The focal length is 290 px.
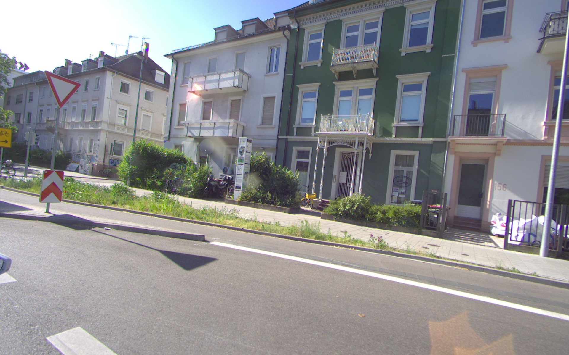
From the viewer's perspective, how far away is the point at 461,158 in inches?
561

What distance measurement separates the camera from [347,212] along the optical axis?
39.6 ft

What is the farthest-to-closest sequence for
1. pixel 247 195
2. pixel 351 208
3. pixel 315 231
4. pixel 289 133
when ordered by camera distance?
1. pixel 289 133
2. pixel 247 195
3. pixel 351 208
4. pixel 315 231

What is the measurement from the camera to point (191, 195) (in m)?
16.9

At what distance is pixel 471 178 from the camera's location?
1451 centimetres

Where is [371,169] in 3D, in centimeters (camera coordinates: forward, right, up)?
(1635, 477, 83)

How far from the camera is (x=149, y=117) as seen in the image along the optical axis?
36.9 meters

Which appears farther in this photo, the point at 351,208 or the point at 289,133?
the point at 289,133

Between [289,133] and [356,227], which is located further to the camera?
[289,133]

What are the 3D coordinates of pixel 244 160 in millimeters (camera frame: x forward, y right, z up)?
(15433, -2173, 1254)

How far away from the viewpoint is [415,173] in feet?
49.6

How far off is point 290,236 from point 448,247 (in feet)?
16.0

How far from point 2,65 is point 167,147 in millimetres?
43185

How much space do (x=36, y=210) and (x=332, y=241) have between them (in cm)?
754

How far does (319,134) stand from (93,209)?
11363 millimetres

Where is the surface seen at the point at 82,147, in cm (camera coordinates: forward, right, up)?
(3471, -2412, 439)

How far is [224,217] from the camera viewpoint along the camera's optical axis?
1000 centimetres

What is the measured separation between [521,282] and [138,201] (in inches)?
489

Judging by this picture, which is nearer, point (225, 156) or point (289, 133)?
point (289, 133)

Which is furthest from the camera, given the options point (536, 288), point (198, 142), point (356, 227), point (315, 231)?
point (198, 142)

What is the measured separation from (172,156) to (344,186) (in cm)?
1232

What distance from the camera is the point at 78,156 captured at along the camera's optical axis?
35.2 metres

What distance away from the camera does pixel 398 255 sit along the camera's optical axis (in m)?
7.20
